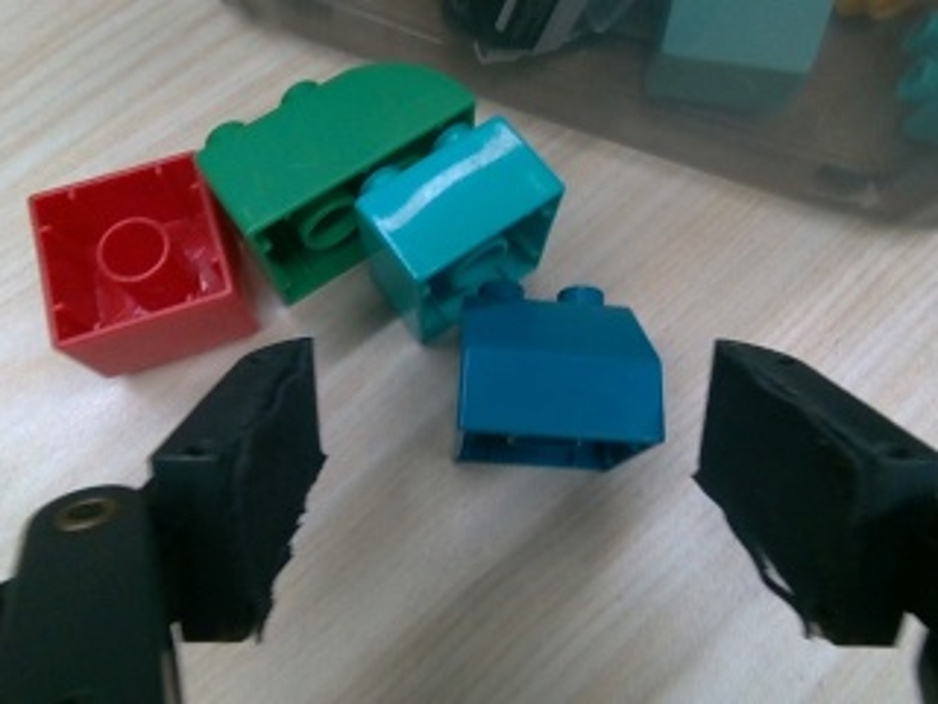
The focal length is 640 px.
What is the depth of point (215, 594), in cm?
6.7
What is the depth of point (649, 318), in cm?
13.6
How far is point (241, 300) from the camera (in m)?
0.116
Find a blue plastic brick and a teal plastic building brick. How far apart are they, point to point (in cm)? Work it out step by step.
Blue plastic brick: at (564, 371), depth: about 9.9 cm
Teal plastic building brick: at (455, 212), depth: about 10.8 cm
Difference in the image plane: about 3.1 cm
Depth difference = 10.8 - 9.9 = 0.9 cm
Total distance = sqrt(difference in the image plane^2 + depth difference^2) = sqrt(3.1^2 + 0.9^2) = 3.2 cm
